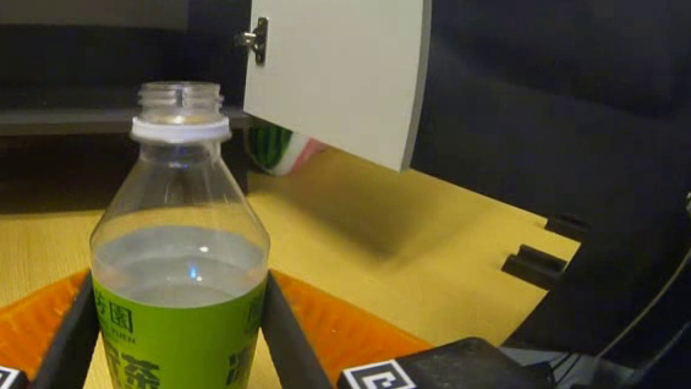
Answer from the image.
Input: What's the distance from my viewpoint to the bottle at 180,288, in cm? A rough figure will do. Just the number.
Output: 10
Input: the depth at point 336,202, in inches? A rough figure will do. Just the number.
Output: 22
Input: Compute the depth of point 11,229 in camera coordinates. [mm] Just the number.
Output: 296
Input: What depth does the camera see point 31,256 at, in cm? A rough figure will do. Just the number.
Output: 28
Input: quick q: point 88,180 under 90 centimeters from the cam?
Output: yes
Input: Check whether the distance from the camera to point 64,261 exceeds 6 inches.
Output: yes
